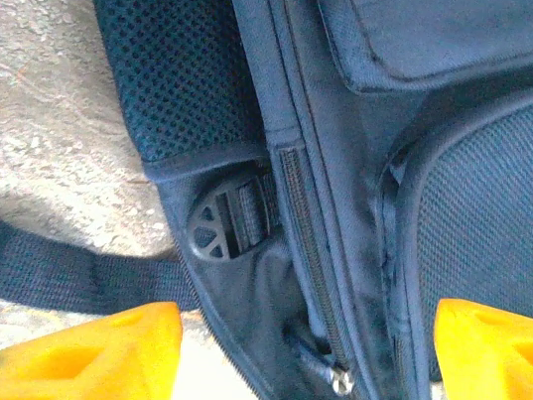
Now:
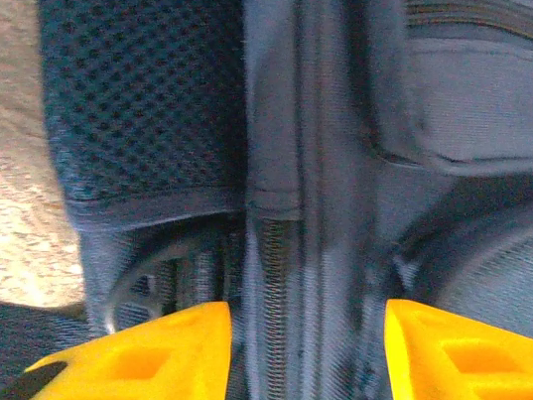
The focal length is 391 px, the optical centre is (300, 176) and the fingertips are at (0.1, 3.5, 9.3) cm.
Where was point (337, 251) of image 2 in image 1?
[338, 167]
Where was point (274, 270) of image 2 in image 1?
[293, 187]
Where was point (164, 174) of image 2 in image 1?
[205, 135]
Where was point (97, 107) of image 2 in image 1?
[153, 96]
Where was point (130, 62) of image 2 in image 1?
[167, 63]
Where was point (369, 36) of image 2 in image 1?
[322, 3]
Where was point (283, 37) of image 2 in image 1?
[263, 21]
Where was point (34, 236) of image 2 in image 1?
[126, 205]
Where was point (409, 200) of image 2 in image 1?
[390, 120]
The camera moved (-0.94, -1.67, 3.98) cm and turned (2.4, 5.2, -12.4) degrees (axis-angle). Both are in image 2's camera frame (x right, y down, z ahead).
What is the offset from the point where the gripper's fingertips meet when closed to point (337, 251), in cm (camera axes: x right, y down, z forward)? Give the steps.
Match in image 1: (338, 167)
Lens distortion: small
Without the rotation = (338, 167) rotated by (-2.4, -5.2, 12.4) degrees = (302, 188)
Parallax in y = 188 - 251 = -63 px
Pixels from centre = 188 - 176 = 12 px
Depth = (focal length · move down - pixels from centre · move ahead) / parallax = (391 · (-1.67) - 12 · 3.98) / (-63) = (-652.97 - 47.76) / (-63) = -700.73 / (-63) = 11.1 cm
Right of the camera = (x - centre x) · depth / focal length = (337 - 300) · 11.1 / 391 = 1.1 cm
Down from the camera = (y - centre y) · depth / focal length = (251 - 176) · 11.1 / 391 = 2.1 cm
Offset = (right, down, depth) - fingertips = (1.1, 2.1, 11.1) - (0.1, 3.5, 9.3) = (1.0, -1.4, 1.8) cm
Is that point where the fingertips would close? no
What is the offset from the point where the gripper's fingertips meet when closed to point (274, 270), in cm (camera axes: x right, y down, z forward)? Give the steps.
Match in image 1: (293, 187)
Lens distortion: small
Without the rotation = (293, 187) rotated by (-2.4, -5.2, 12.4) degrees = (254, 198)
Parallax in y = 198 - 270 = -72 px
Pixels from centre = 198 - 176 = 22 px
Depth = (focal length · move down - pixels from centre · move ahead) / parallax = (391 · (-1.67) - 22 · 3.98) / (-72) = (-652.97 - 87.56) / (-72) = -740.53 / (-72) = 10.3 cm
Right of the camera = (x - centre x) · depth / focal length = (274 - 300) · 10.3 / 391 = -0.7 cm
Down from the camera = (y - centre y) · depth / focal length = (270 - 176) · 10.3 / 391 = 2.5 cm
Offset = (right, down, depth) - fingertips = (-0.7, 2.5, 10.3) - (0.1, 3.5, 9.3) = (-0.8, -1.0, 1.0) cm
Is that point where the fingertips would close? maybe
